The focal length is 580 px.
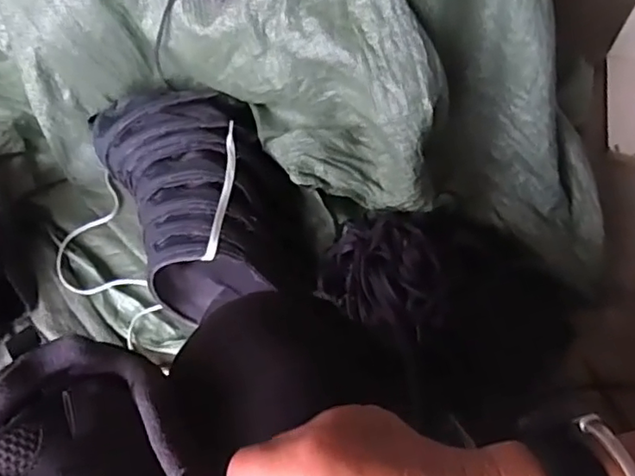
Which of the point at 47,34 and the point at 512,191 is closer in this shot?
the point at 47,34

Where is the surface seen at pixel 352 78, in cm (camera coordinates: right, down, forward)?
(3.9, -17.7, 64.5)

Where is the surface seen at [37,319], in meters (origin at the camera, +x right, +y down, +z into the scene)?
(-0.367, 0.107, 0.760)

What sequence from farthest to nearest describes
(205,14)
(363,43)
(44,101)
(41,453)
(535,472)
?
(44,101), (205,14), (363,43), (41,453), (535,472)

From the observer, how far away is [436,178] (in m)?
0.88

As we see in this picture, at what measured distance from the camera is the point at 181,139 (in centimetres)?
74.6

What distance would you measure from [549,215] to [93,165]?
26.29 inches

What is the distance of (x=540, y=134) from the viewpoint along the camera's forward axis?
776mm

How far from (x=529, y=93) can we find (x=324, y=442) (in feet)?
2.11

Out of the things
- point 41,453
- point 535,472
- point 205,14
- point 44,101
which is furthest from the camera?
point 44,101

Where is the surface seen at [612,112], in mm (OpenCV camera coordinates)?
(470, -200, 925)

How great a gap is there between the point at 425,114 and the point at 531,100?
0.20 metres

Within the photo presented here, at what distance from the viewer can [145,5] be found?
71.9 centimetres

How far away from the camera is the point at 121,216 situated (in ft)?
2.75

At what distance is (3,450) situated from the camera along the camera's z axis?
0.26 metres

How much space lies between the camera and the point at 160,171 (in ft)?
2.44

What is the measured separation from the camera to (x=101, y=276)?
0.80 meters

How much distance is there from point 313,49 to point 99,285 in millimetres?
429

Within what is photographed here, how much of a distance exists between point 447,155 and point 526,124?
0.438 feet

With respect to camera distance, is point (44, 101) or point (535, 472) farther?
point (44, 101)

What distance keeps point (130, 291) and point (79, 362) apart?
1.631 feet

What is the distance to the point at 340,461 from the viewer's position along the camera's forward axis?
230mm

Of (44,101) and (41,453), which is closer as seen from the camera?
(41,453)
